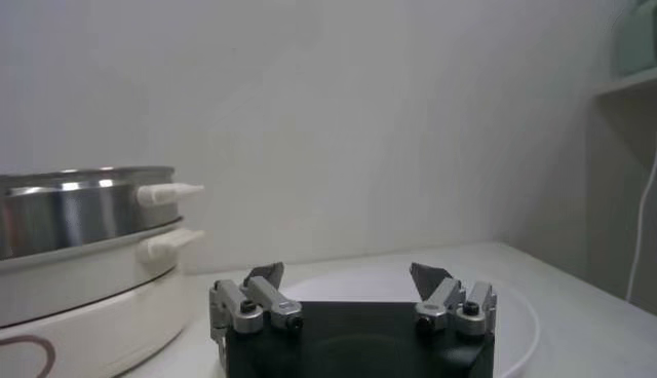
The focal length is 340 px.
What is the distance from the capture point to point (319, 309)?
16.1 centimetres

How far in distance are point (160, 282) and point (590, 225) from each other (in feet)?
2.712

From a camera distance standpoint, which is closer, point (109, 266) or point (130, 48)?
point (109, 266)

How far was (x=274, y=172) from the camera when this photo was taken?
71.6 centimetres

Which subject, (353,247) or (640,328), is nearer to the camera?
(640,328)

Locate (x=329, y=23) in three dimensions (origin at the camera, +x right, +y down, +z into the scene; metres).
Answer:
(-0.007, -0.343, 0.688)

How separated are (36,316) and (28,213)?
9.7 centimetres

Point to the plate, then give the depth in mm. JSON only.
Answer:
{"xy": [519, 307], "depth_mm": 374}

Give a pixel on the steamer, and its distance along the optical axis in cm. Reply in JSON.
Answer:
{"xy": [71, 206], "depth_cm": 33.0}

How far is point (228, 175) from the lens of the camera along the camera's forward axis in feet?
2.358

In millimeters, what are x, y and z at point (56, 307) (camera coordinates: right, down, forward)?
(-265, 113, 321)

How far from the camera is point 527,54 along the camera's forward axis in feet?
2.251

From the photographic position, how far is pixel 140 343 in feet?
1.231

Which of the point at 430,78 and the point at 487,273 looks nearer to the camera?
the point at 487,273

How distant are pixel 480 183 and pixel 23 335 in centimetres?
73.5

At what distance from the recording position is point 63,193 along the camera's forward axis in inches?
12.80

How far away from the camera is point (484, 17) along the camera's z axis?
0.681m

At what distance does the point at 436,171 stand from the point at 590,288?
33.7 centimetres

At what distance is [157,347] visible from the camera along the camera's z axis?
0.395 metres
